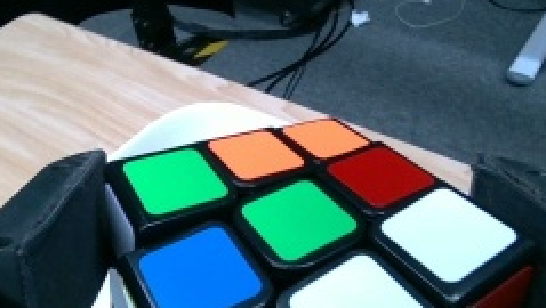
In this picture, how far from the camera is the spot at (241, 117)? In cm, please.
about 25.1 centimetres

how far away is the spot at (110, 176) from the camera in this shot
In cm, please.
about 8.9 centimetres

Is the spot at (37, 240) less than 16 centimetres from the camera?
yes

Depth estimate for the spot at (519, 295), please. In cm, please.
about 8.1 centimetres

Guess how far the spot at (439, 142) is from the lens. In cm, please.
about 129.9 centimetres

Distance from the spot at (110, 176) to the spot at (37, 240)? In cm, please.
about 2.4 centimetres

